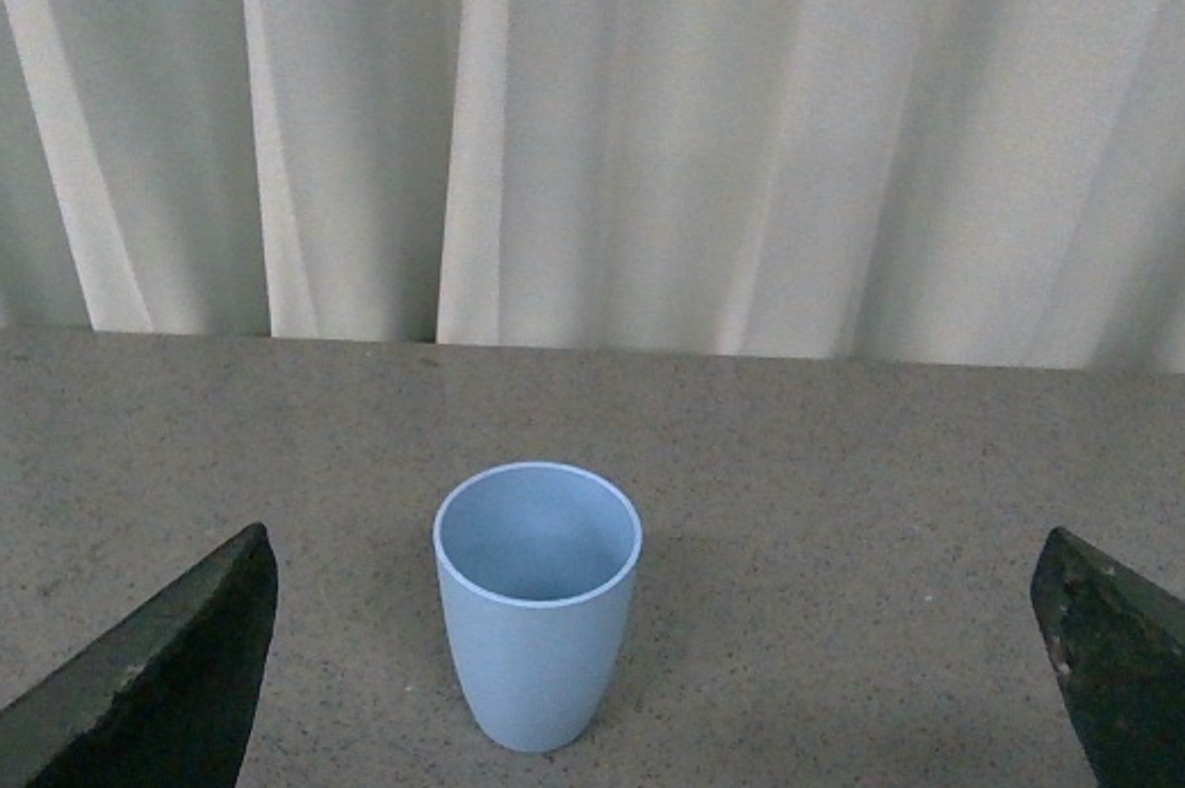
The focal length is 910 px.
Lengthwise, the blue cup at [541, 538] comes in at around 11.9 centimeters.
